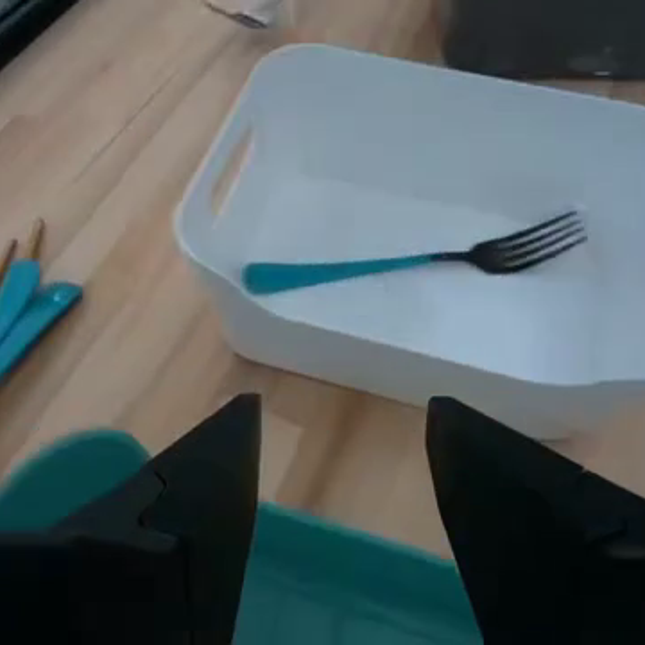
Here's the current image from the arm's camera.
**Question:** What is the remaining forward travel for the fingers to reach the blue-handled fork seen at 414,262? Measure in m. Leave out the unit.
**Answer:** 0.195

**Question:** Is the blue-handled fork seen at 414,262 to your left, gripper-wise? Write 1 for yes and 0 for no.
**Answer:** 0

